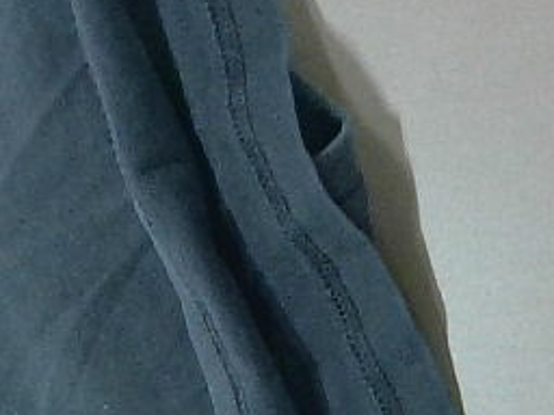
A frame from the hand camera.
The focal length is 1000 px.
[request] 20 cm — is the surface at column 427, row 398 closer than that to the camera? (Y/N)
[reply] N
